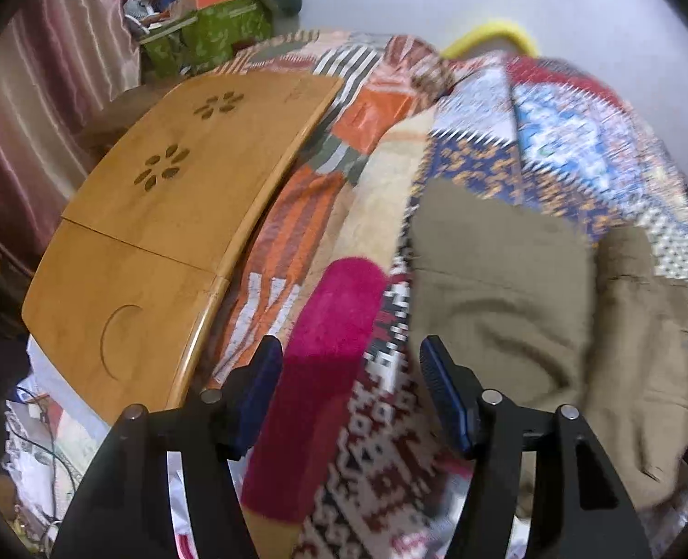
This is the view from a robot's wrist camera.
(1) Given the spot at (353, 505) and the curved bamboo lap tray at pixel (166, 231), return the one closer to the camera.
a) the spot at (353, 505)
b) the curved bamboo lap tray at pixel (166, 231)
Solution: a)
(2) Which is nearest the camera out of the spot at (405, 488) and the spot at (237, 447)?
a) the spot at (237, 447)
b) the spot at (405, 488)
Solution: a)
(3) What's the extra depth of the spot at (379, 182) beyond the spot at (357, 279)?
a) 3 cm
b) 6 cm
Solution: b)
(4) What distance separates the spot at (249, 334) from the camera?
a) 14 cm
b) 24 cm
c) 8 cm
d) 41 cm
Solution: b)
